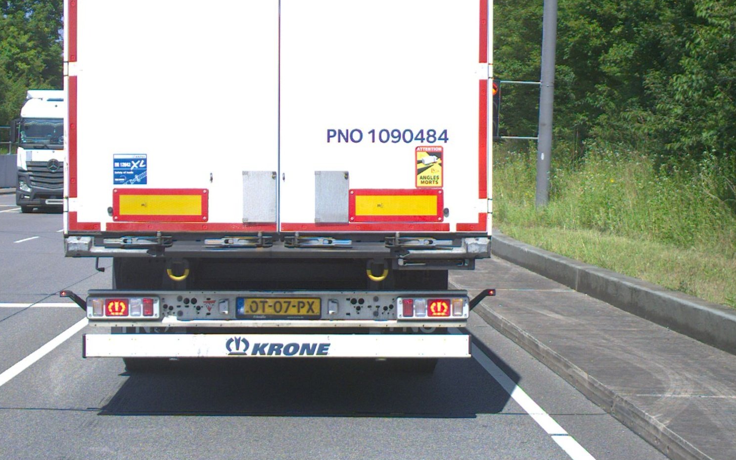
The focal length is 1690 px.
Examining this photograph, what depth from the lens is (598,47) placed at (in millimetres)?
37862

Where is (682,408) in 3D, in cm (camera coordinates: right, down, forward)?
(193, 109, 1046)

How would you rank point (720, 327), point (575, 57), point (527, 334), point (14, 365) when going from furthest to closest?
point (575, 57) > point (527, 334) > point (720, 327) > point (14, 365)

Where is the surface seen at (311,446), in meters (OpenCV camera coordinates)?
(-0.32, 1.22, 9.62)

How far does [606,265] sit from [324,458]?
1301 centimetres

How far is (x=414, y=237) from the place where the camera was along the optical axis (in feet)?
33.0

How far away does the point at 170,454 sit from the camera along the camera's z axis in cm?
952

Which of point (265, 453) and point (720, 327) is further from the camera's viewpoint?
point (720, 327)

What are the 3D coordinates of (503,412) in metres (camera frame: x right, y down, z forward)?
(0.88, 1.18, 11.10)

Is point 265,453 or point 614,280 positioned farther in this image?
point 614,280

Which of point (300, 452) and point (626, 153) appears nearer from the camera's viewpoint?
point (300, 452)

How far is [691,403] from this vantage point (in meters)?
10.8

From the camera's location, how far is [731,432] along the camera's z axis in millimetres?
9559

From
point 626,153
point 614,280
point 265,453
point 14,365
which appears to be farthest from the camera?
point 626,153

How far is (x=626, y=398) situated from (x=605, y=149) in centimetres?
2663

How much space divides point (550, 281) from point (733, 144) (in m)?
3.21

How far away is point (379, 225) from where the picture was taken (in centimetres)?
1004

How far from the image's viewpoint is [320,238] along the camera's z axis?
1003 cm

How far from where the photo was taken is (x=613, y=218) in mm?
29661

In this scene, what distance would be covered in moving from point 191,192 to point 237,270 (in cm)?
163

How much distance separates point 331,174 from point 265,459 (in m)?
1.96

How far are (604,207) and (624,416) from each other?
777 inches

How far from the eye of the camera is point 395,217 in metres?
10.1
